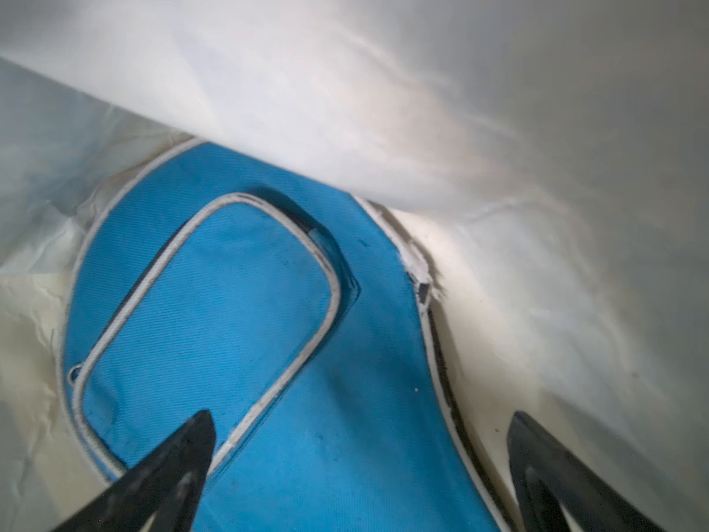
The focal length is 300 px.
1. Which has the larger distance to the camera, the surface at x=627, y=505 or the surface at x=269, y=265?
The surface at x=269, y=265.
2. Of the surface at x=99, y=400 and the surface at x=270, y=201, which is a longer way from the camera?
The surface at x=99, y=400.
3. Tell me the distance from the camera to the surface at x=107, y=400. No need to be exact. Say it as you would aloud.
Sixteen centimetres.
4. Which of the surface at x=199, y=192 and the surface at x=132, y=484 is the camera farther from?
The surface at x=199, y=192.
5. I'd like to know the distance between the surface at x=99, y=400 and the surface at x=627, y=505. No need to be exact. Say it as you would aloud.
Twenty-two centimetres.
